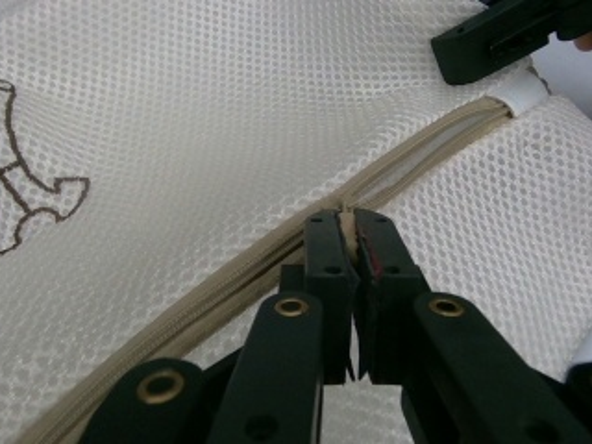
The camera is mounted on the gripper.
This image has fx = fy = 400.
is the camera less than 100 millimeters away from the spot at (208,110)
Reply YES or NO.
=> NO
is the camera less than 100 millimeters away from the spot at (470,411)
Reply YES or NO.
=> YES
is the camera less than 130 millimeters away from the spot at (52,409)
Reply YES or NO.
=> YES
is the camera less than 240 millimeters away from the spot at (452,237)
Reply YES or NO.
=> YES
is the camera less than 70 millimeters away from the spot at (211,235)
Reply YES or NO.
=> NO
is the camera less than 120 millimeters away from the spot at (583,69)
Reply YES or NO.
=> NO
